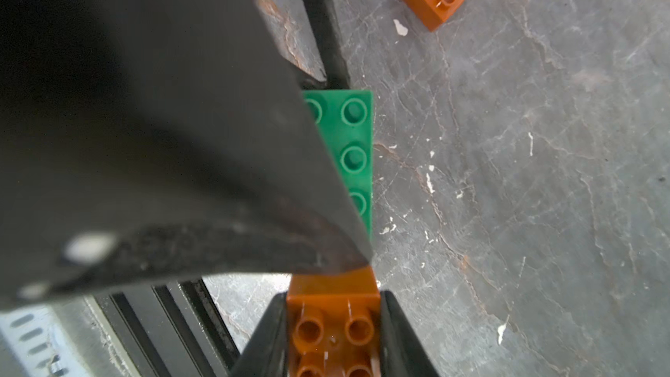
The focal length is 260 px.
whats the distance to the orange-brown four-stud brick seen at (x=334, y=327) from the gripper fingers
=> around 1.3 centimetres
